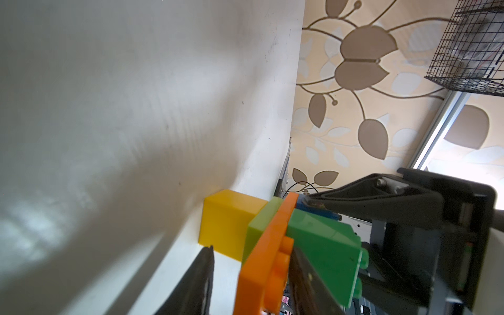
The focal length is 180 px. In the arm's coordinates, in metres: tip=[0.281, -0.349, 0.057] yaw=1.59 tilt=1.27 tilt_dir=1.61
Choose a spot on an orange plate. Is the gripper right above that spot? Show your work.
Orange plate: pixel (258, 272)
Spot straight below the gripper: (243, 253)
Gap right in the picture ≈ -0.019 m (measured parallel to the ground, though from here the point appears right of the landing spot)
Gap up in the picture ≈ 0.018 m (measured parallel to the ground, though from here the point appears below the landing spot)
Picture right, in the arm's axes = (cos(yaw), sin(yaw)) = (cos(1.59), sin(1.59)) = (-0.019, 1.000)
Picture up, in the arm's axes = (-sin(yaw), cos(yaw)) = (-1.000, -0.019)
Move = gap right × picture right + gap up × picture up = -0.019 × (-0.019, 1.000) + 0.018 × (-1.000, -0.019) = (-0.018, -0.019) m
New position = tip + move = (0.281, -0.349) + (-0.018, -0.019) = (0.263, -0.368) m
Length of the move = √((-0.018)² + (-0.019)²) = 0.026 m
Lined up (within 0.02 m)? 0.026 ≥ 0.02, so no
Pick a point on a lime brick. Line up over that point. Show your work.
Lime brick: pixel (262, 218)
Spot straight below the gripper: (243, 253)
Gap right in the picture ≈ 0.020 m
Gap up in the picture ≈ 0.007 m
Picture right, in the arm's axes = (cos(yaw), sin(yaw)) = (cos(1.59), sin(1.59)) = (-0.019, 1.000)
Picture up, in the arm's axes = (-sin(yaw), cos(yaw)) = (-1.000, -0.019)
Move = gap right × picture right + gap up × picture up = 0.020 × (-0.019, 1.000) + 0.007 × (-1.000, -0.019) = (-0.007, 0.020) m
New position = tip + move = (0.281, -0.349) + (-0.007, 0.020) = (0.274, -0.329) m
Length of the move = √((-0.007)² + 0.020²) = 0.021 m
Already lined up (within 0.02 m)? 0.021 ≥ 0.02, so no
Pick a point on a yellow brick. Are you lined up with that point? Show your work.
Yellow brick: pixel (226, 224)
Spot straight below the gripper: (243, 253)
Gap right in the picture ≈ 0.017 m (measured parallel to the ground, though from here the point appears left of the landing spot)
Gap up in the picture ≈ -0.001 m
Picture right, in the arm's axes = (cos(yaw), sin(yaw)) = (cos(1.59), sin(1.59)) = (-0.019, 1.000)
Picture up, in the arm's axes = (-sin(yaw), cos(yaw)) = (-1.000, -0.019)
Move = gap right × picture right + gap up × picture up = 0.017 × (-0.019, 1.000) + (-0.001) × (-1.000, -0.019) = (0.001, 0.017) m
New position = tip + move = (0.281, -0.349) + (0.001, 0.017) = (0.282, -0.332) m
Length of the move = √(0.001² + 0.017²) = 0.017 m
Lined up (within 0.02 m)? 0.017 < 0.02, so yes
